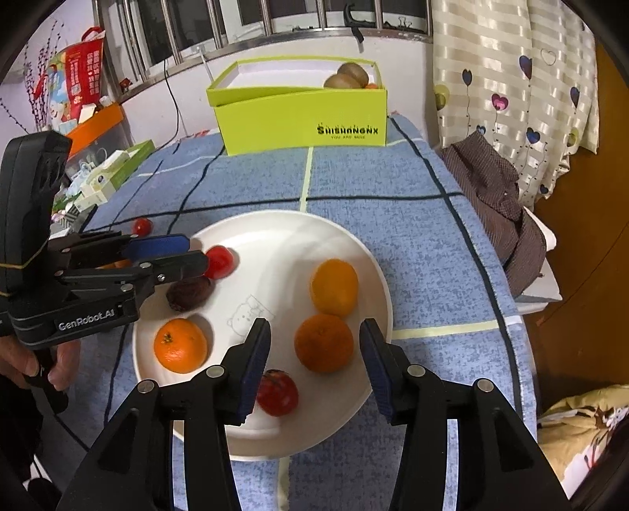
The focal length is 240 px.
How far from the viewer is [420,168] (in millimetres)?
277

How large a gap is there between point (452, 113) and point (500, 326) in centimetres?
54.5

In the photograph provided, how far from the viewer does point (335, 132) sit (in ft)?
1.083

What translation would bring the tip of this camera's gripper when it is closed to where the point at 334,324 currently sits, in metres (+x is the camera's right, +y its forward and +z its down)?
(0.011, 0.003, -0.002)

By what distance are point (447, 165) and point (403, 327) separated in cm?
53.5

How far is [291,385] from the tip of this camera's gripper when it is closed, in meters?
0.036

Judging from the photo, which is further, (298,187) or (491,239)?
(491,239)

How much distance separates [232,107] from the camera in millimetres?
303

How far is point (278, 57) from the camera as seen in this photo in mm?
338

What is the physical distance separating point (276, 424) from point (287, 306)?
0.085 metres

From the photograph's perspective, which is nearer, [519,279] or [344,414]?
[344,414]

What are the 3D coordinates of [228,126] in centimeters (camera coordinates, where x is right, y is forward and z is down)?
(-13.7, 33.1, -22.3)

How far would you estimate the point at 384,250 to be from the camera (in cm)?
20.3

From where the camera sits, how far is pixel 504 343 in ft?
0.422

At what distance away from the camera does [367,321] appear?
0.113 m

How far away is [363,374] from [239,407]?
0.281 feet

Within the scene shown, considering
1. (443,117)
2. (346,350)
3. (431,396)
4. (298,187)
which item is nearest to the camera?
(431,396)

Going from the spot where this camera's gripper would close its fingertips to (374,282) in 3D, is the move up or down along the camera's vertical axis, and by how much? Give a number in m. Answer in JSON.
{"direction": "up", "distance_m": 0.024}

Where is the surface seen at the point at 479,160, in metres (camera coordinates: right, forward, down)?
(0.401, 0.443, -0.248)

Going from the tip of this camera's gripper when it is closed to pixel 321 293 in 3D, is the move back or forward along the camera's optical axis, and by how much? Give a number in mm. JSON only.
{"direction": "forward", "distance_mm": 26}

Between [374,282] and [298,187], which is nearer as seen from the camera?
[374,282]

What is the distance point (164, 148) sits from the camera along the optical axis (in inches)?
19.40

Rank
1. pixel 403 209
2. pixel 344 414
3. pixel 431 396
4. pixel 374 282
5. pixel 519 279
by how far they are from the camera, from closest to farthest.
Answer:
pixel 431 396 → pixel 344 414 → pixel 374 282 → pixel 403 209 → pixel 519 279

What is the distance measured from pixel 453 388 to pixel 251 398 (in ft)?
0.242

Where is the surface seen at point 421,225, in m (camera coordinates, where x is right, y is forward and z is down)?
(0.106, 0.218, -0.038)

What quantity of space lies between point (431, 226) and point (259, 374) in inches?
7.98

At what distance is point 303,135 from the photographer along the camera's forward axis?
13.40 inches
